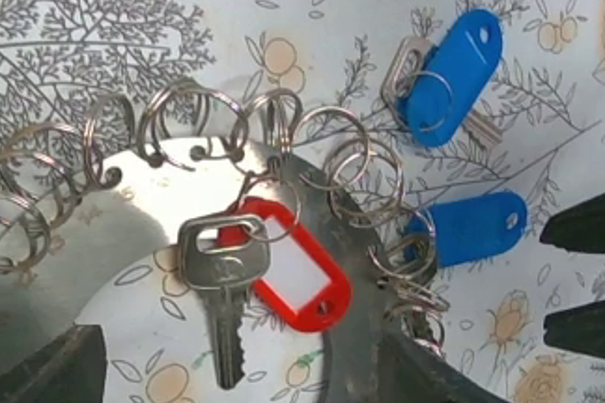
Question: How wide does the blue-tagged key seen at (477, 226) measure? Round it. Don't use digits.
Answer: two centimetres

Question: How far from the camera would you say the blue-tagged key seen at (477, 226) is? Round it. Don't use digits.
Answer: twenty-four centimetres

